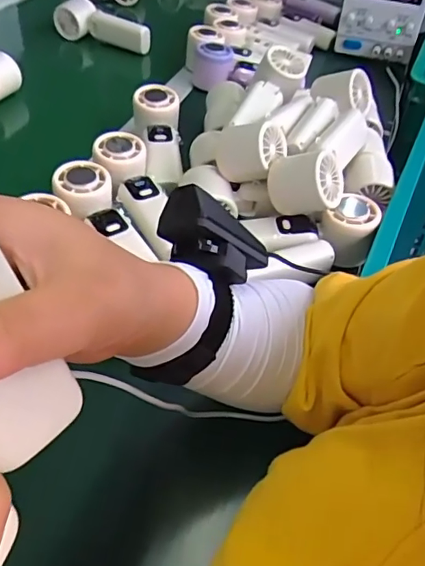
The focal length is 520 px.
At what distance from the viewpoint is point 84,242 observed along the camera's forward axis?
18.9 cm

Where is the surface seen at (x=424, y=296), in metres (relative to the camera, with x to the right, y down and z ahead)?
(0.105, 0.007, 0.257)

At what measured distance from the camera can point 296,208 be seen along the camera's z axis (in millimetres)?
504

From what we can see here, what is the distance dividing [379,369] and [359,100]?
1.374 feet

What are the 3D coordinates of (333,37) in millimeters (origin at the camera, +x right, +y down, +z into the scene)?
(204, -413, 874)

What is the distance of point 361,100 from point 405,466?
47.2 centimetres

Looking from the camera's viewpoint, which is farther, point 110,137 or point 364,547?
point 110,137

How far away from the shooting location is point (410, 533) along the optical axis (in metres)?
0.21

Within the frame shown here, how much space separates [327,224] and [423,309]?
0.25 metres

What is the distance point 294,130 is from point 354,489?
1.278 ft

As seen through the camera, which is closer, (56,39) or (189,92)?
(189,92)

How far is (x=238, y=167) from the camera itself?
51.4cm

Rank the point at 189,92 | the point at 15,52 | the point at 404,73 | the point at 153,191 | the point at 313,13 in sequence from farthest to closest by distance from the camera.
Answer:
the point at 15,52 → the point at 313,13 → the point at 404,73 → the point at 189,92 → the point at 153,191

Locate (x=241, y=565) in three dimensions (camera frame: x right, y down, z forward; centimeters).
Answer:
(1.4, 13.6, 25.1)

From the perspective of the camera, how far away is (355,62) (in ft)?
2.90

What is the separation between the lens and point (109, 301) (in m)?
0.18

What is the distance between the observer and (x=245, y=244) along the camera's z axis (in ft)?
0.97

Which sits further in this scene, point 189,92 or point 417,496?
point 189,92

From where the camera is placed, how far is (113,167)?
534 millimetres

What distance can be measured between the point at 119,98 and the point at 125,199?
451mm

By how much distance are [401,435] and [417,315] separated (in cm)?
5.8

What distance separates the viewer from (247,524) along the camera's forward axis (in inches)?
10.80

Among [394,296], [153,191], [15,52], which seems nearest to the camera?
[394,296]
